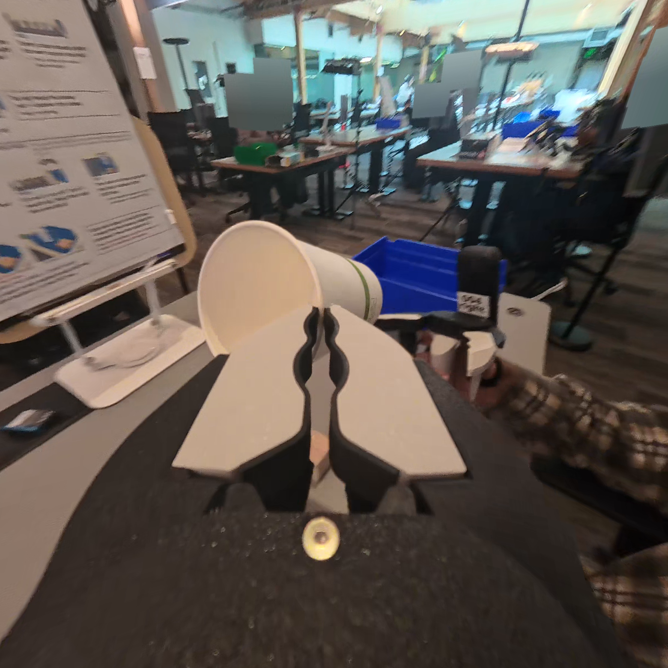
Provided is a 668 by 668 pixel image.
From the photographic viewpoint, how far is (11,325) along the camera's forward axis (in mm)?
366

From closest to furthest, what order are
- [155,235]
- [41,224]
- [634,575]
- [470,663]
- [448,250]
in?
[470,663] → [634,575] → [41,224] → [155,235] → [448,250]

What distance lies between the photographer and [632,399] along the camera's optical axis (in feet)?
4.700

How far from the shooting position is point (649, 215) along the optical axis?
3.345 metres

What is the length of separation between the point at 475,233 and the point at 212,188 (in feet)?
14.266

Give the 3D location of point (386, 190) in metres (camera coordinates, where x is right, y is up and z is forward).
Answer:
(0.734, 2.062, 4.307)

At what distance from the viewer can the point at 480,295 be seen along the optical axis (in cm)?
36.1

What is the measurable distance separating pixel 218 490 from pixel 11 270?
48.7cm

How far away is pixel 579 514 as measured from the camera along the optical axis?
1.051m

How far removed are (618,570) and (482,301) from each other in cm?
33.1

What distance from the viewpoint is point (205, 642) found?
0.039 m

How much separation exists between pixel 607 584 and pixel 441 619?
1.550 ft

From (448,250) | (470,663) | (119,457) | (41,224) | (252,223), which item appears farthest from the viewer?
(448,250)

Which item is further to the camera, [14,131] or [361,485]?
[14,131]

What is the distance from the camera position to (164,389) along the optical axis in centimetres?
49.9

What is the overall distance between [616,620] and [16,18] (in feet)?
2.962

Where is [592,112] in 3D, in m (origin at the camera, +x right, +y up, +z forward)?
(1.470, 1.269, 1.760)

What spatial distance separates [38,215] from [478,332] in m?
0.546

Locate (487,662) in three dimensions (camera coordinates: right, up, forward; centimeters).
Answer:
(1.9, -4.1, 3.9)

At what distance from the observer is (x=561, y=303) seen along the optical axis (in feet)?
6.792

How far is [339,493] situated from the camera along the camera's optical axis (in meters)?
0.370

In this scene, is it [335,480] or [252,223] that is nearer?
[252,223]

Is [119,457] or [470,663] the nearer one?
[470,663]
